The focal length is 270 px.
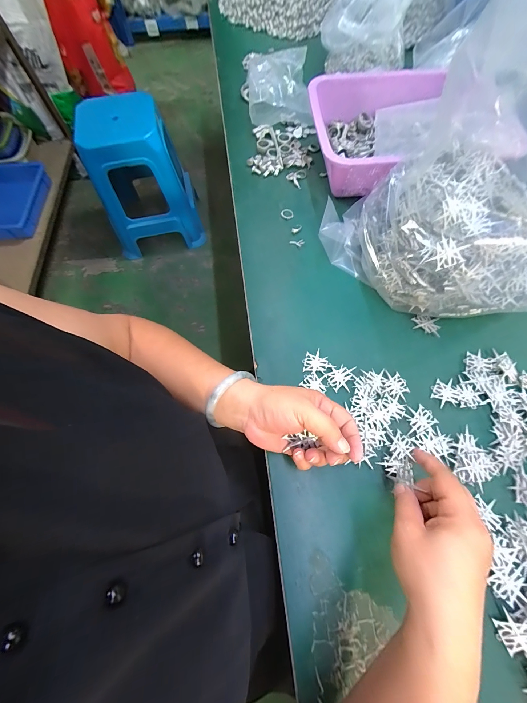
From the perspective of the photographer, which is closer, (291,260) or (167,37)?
(291,260)

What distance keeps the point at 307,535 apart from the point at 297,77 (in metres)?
0.755

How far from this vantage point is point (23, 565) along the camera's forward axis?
0.128 metres

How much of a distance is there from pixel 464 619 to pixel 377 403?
0.184 meters

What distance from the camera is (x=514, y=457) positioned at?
0.968 feet

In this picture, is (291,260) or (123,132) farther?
(123,132)

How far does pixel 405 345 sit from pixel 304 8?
905mm

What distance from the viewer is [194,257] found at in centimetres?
130.0

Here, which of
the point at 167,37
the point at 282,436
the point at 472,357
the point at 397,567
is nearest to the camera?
the point at 397,567

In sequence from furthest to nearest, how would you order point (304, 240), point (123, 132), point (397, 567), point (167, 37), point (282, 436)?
point (167, 37)
point (123, 132)
point (304, 240)
point (282, 436)
point (397, 567)

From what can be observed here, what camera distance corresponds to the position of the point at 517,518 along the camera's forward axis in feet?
0.904

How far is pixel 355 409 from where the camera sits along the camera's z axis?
12.50 inches

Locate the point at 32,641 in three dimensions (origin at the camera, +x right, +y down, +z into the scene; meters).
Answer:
(-0.102, 0.128, 0.118)

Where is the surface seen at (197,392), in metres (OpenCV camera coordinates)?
(-0.070, 0.043, 0.282)

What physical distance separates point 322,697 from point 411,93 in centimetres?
83.1

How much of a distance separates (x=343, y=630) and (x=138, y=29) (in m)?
2.826

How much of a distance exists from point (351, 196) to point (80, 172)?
1607 millimetres

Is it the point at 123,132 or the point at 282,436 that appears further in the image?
the point at 123,132

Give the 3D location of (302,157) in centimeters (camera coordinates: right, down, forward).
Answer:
(7.2, -35.6, 48.8)

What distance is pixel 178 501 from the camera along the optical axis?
0.187 m

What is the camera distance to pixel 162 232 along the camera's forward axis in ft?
3.974

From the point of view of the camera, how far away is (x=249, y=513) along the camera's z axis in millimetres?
293

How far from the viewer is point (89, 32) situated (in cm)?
113.3
